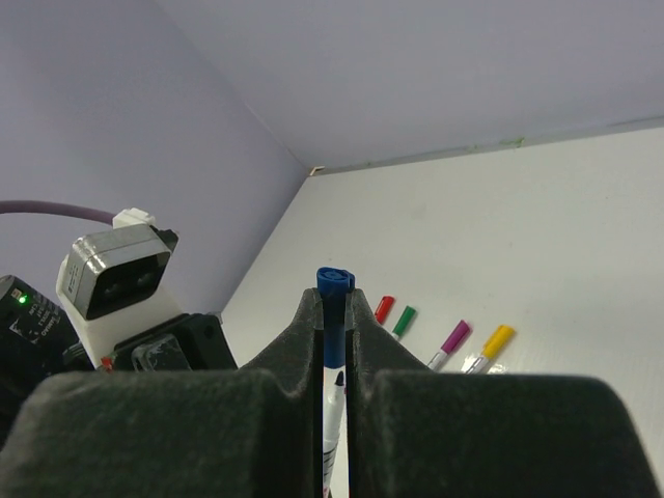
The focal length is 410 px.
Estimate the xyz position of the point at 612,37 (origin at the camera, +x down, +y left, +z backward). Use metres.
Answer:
(-0.238, -0.301, -0.443)

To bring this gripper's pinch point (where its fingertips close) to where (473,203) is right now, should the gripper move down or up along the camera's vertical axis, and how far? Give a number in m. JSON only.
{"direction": "up", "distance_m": 0.087}

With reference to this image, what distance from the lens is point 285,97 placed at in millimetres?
802

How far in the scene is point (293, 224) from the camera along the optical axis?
0.863 meters

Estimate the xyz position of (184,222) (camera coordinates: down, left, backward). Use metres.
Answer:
(-0.063, 0.305, -0.801)

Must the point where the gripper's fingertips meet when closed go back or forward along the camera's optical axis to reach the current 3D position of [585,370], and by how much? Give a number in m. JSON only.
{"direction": "forward", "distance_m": 0.214}

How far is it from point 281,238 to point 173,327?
0.633m

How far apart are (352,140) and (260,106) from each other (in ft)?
0.705

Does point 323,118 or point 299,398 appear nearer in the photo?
point 299,398

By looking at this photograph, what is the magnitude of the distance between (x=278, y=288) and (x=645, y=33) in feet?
2.024

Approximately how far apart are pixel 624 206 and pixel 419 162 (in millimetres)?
350

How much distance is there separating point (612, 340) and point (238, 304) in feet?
2.066

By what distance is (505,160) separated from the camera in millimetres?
589

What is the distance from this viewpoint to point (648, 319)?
1.170ft

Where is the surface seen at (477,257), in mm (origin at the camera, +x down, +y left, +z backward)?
(4, -175, -514)

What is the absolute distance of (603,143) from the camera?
1.636ft

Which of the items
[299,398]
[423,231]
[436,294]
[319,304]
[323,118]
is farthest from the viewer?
[323,118]

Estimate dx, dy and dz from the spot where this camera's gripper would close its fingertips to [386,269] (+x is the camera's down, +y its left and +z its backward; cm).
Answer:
(0.6, -7.2, -45.5)

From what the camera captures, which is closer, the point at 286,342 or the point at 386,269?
the point at 286,342

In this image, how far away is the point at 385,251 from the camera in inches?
24.80

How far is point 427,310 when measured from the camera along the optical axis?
20.18 inches

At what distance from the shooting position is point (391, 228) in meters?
0.653

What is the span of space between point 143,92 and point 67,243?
30.0 cm

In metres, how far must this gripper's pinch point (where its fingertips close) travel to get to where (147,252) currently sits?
0.109

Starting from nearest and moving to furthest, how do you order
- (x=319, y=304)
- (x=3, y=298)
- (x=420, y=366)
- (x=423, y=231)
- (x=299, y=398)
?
(x=299, y=398), (x=420, y=366), (x=319, y=304), (x=3, y=298), (x=423, y=231)

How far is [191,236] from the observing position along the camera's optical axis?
812mm

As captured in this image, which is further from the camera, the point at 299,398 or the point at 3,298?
the point at 3,298
